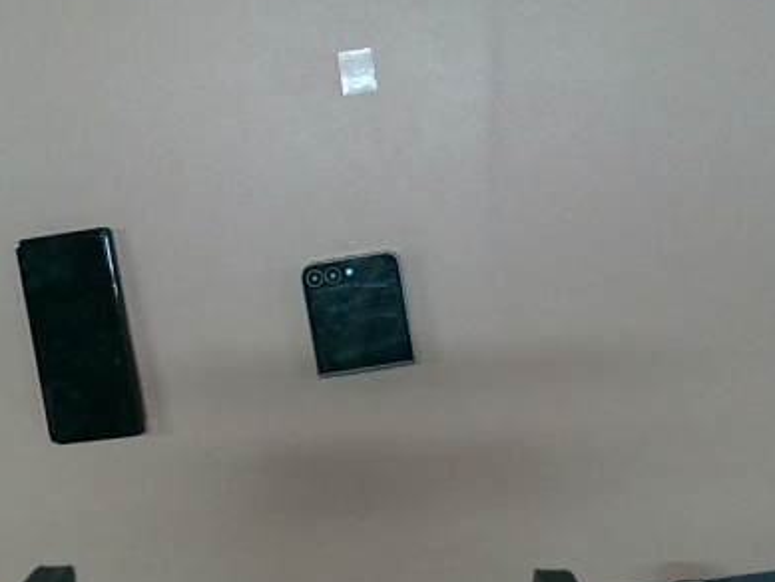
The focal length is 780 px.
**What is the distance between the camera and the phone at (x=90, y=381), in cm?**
about 57.9 cm

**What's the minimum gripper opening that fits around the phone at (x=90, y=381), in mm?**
about 74 mm

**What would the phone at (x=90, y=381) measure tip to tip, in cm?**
about 15.5 cm

